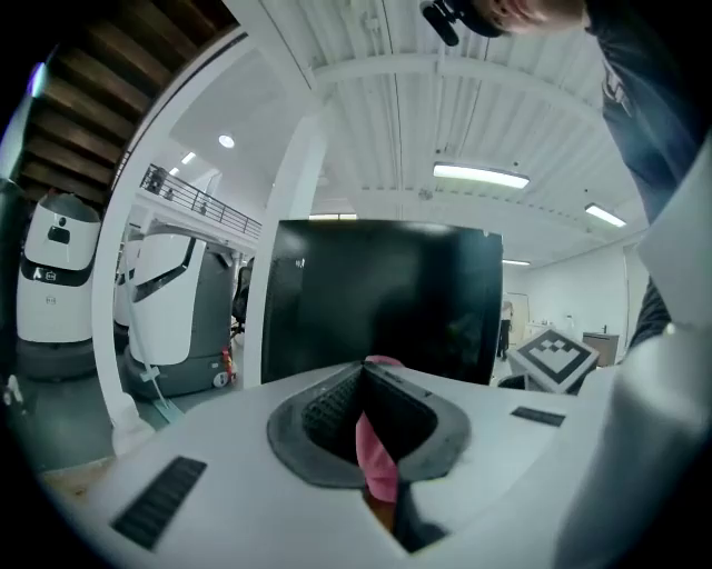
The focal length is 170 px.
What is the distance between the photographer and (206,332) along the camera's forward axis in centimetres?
86.9

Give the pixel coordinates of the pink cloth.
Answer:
(378,457)

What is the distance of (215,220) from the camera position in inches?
190.44

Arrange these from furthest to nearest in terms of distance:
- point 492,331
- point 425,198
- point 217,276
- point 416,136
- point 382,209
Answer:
point 382,209, point 425,198, point 416,136, point 217,276, point 492,331

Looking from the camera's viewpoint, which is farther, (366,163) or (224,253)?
(366,163)

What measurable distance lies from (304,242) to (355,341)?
18.2 cm

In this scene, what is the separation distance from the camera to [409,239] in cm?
24.4

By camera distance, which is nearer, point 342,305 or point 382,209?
point 342,305

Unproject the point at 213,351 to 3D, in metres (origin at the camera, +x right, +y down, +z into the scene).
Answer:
(-1.007, 0.504, 0.890)

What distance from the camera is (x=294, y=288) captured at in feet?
0.890

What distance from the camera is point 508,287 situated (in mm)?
4681

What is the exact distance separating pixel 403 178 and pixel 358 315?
2701mm

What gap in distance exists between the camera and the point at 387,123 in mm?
1432

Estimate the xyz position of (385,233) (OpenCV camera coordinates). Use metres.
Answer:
(0.040, -0.069, 0.250)

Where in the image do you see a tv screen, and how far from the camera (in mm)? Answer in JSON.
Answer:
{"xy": [378, 301], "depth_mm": 248}

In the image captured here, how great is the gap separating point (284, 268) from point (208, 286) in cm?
108.7

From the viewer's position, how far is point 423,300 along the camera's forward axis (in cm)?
23.7

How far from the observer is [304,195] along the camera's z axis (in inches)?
44.72

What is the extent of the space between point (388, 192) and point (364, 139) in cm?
106.3
